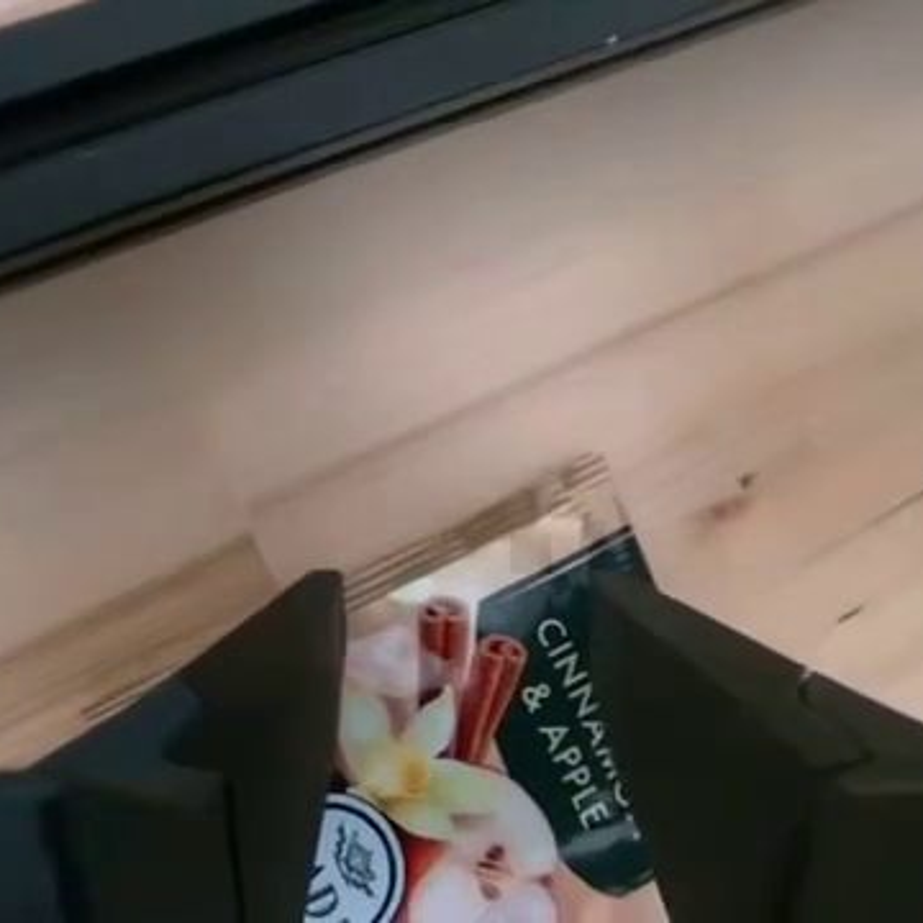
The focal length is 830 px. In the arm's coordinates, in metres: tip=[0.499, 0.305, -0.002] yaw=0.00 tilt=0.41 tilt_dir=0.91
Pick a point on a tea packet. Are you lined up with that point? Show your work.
Tea packet: at (496, 688)
Spot straight below the gripper: (470, 613)
Error right in the image ≈ 0.002 m
Error up in the image ≈ -0.009 m
Image right, in the arm's axes = (cos(yaw), sin(yaw)) = (cos(0.00), sin(0.00)) = (1.000, 0.000)
Image up, in the arm's axes = (-sin(yaw), cos(yaw)) = (0.000, 1.000)
Move = error right × image right + error up × image up = 0.002 × (1.000, 0.000) + (-0.009) × (0.000, 1.000) = (0.002, -0.009) m
New position = tip + move = (0.499, 0.305) + (0.002, -0.009) = (0.501, 0.296) m
Distance to move = √(0.002² + (-0.009)²) = 0.009 m
Lined up (within 0.02 m)? 0.009 < 0.02, so yes
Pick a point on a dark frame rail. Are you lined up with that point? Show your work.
Dark frame rail: at (80, 180)
Spot straight below the gripper: (470, 613)
Error right in the image ≈ -0.047 m
Error up in the image ≈ 0.050 m
Image right, in the arm's axes = (cos(yaw), sin(yaw)) = (cos(0.00), sin(0.00)) = (1.000, 0.000)
Image up, in the arm's axes = (-sin(yaw), cos(yaw)) = (0.000, 1.000)
Move = error right × image right + error up × image up = -0.047 × (1.000, 0.000) + 0.050 × (0.000, 1.000) = (-0.047, 0.050) m
New position = tip + move = (0.499, 0.305) + (-0.047, 0.050) = (0.452, 0.355) m
Distance to move = √((-0.047)² + 0.050²) = 0.069 m
Lined up (within 0.02 m)? 0.069 ≥ 0.02, so no
